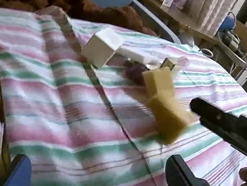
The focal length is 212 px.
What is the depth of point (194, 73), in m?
0.639
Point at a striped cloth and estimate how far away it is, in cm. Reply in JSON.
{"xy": [75, 106], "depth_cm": 31.2}
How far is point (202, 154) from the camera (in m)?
0.344
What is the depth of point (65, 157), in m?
0.246
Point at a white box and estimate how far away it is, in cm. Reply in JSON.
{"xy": [102, 47], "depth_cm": 38.7}
